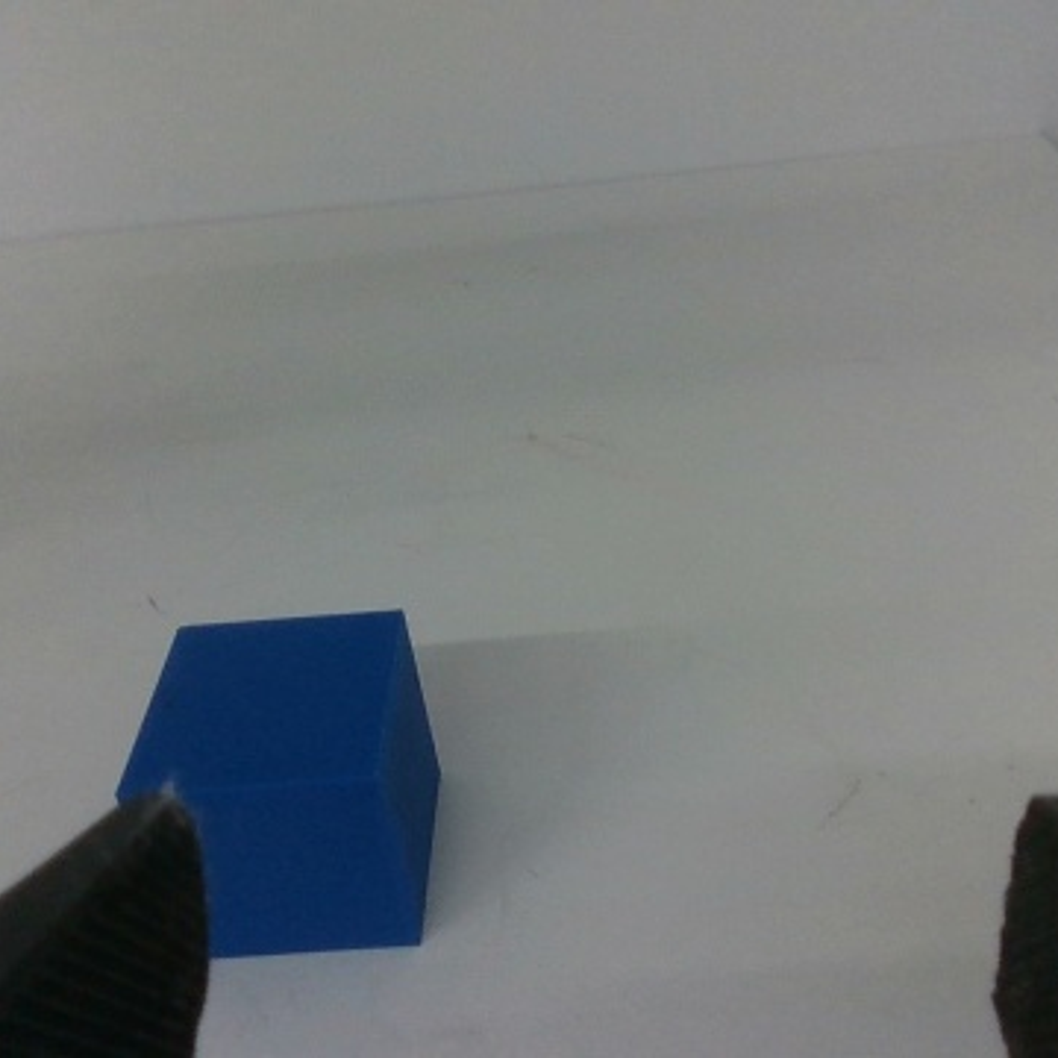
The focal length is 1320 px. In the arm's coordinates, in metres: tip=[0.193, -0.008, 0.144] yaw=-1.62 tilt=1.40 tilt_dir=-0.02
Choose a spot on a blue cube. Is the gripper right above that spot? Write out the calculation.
Blue cube: pixel (286, 736)
Going straight down, the gripper lands: below the image
Offset right in the image ≈ -0.065 m
Offset up in the image ≈ 0.117 m
Image right, in the arm's axes = (cos(yaw), sin(yaw)) = (cos(-1.62), sin(-1.62)) = (-0.049, -0.999)
Image up, in the arm's axes = (-sin(yaw), cos(yaw)) = (0.999, -0.049)
Move = offset right × image right + offset up × image up = -0.065 × (-0.049, -0.999) + 0.117 × (0.999, -0.049) = (0.120, 0.059) m
Goal = tip + move = (0.193, -0.008) + (0.120, 0.059) = (0.313, 0.051) m
Distance to move = √(0.120² + 0.059²) = 0.134 m
Lined up (within 0.02 m)? 0.134 ≥ 0.02, so no
